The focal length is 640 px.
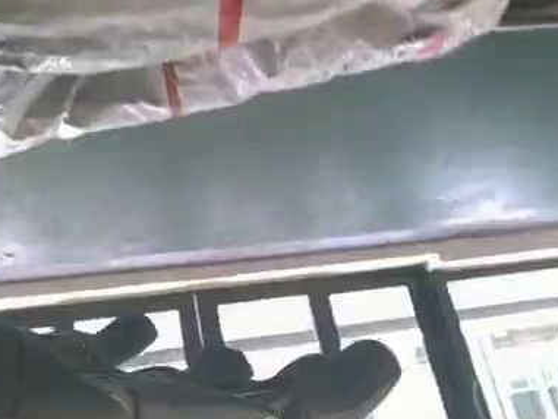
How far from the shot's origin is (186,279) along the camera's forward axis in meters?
2.38

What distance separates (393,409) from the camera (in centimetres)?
260.2

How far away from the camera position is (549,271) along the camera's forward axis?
291.7 centimetres

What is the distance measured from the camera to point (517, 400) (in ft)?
8.65

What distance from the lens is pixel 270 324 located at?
8.706 feet

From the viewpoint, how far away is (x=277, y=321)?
2.67 metres

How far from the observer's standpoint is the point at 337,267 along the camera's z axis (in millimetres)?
2678

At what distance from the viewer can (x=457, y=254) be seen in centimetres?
273.8

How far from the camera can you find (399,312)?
109.51 inches
